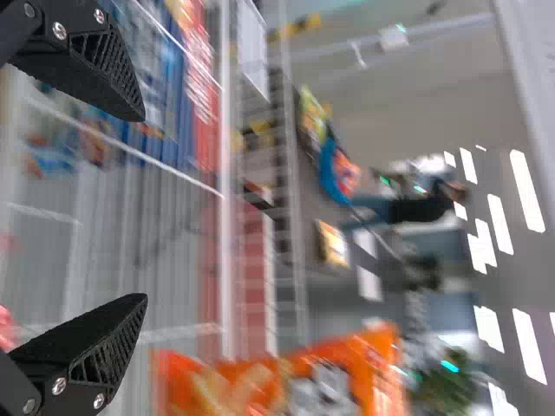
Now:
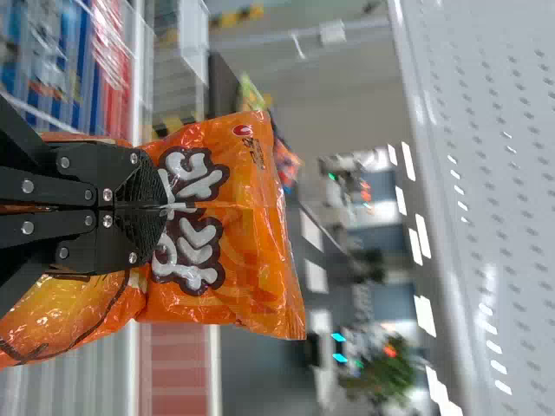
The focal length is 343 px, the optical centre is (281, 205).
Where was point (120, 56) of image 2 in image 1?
[210, 91]
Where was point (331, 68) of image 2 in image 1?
[392, 75]
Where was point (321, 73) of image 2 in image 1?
[381, 80]
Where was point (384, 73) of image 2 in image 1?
[450, 77]
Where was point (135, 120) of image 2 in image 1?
[224, 152]
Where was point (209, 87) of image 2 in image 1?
[273, 105]
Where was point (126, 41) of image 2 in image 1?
[214, 76]
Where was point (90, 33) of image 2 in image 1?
[185, 73]
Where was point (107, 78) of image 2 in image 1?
[199, 114]
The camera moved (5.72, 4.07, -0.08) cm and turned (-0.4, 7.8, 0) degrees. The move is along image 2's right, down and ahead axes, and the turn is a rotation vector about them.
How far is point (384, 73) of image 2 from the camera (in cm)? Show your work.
Same point in image 1: (450, 77)
Lens distortion: small
Corrected for the turn = (450, 77) rotated by (0.4, -7.8, 0) degrees = (396, 81)
Parallax in x = 396 − 384 = 12 px
Pixels from centre = 396 − 281 = 115 px
Depth = (focal length × move right − pixels from centre × move ahead) ÷ parallax = (343 × 5.72 − 115 × (-0.08)) ÷ 12 = (1961.96 − (-9.2)) ÷ 12 = 1971.16 ÷ 12 = 164.3 cm
